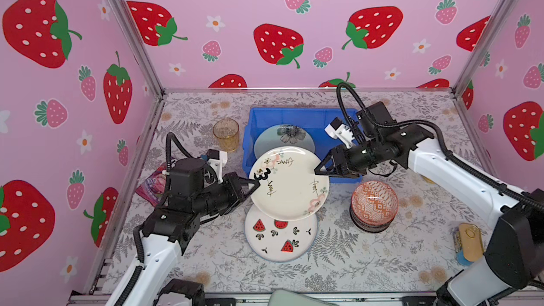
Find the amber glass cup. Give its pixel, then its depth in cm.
(227, 135), 97.7 cm
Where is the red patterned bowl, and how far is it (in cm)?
(374, 203), 86.1 cm
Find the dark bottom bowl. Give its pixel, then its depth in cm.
(372, 228), 80.9 cm
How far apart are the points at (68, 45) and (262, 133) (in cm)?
58.9
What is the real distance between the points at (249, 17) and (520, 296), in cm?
109.2
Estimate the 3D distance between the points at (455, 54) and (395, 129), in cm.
67.0
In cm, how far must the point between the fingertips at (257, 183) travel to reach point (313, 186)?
13.8
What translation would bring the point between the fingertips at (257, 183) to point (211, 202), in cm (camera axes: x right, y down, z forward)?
-8.4, 1.5, -11.8
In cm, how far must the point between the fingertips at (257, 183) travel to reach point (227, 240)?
22.2
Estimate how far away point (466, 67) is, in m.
1.185
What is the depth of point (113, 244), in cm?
88.5
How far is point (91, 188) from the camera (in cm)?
84.1
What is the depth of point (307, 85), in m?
1.272
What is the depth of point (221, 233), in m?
0.890
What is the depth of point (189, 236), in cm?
57.2
